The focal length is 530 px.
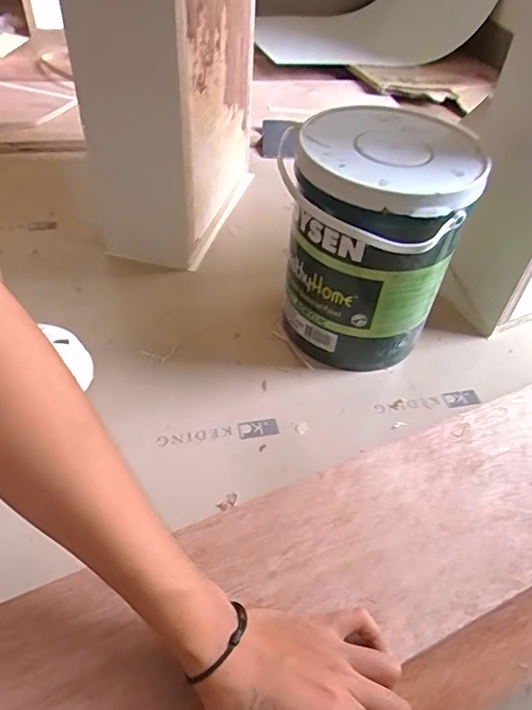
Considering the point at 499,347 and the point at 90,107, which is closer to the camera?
the point at 90,107

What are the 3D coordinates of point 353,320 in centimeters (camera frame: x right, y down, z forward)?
(8.6, -3.3, 52.2)

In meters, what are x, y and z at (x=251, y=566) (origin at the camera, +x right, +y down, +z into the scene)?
(-0.010, 0.154, 0.387)

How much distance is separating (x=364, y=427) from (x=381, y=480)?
89 millimetres

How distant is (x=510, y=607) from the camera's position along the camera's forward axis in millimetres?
392

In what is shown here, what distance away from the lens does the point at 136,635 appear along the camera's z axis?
13.75 inches

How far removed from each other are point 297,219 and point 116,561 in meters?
0.34

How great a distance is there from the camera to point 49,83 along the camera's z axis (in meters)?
1.00

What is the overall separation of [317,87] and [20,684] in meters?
1.08

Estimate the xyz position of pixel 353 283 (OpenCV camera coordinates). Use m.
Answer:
(0.081, -0.066, 0.492)

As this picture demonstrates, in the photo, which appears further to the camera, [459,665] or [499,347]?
[499,347]

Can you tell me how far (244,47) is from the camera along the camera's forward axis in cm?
68.8

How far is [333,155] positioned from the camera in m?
0.46

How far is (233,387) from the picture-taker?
1.804 ft

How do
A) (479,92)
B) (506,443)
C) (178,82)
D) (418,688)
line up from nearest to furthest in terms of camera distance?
(418,688)
(506,443)
(178,82)
(479,92)

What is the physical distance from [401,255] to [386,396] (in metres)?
0.17

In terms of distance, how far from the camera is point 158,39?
49.3 cm

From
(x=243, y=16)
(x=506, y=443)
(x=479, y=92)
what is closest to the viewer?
(x=506, y=443)

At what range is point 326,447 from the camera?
50.5cm

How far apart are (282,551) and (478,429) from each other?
0.704ft

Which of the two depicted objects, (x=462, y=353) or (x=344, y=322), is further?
(x=462, y=353)

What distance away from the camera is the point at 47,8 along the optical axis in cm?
118.0

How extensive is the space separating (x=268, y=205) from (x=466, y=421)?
1.491ft
